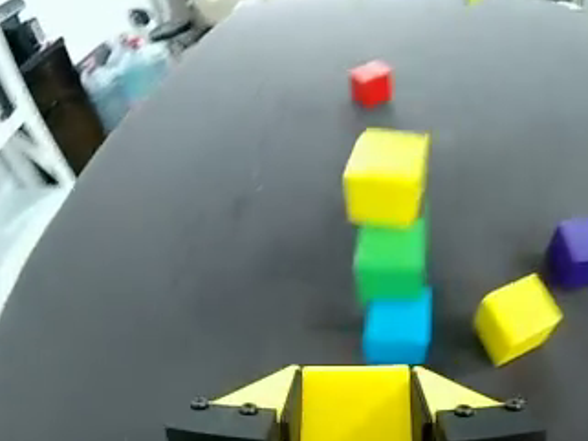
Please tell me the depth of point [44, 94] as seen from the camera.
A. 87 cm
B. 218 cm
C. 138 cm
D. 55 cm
C. 138 cm

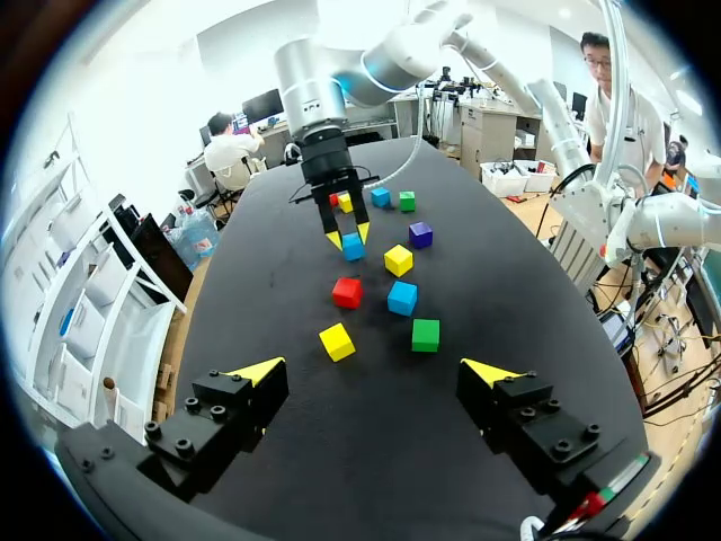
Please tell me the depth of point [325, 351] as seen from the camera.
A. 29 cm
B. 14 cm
A. 29 cm

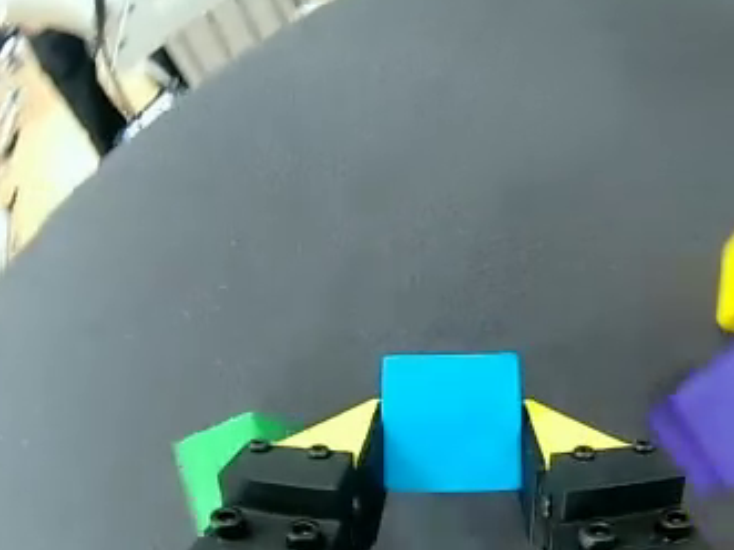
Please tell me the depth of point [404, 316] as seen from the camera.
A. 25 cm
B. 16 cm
B. 16 cm

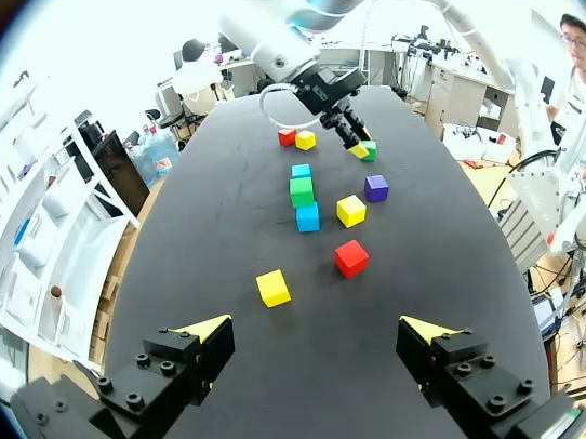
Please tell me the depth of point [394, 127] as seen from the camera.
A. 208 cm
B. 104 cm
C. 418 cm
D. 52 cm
D. 52 cm

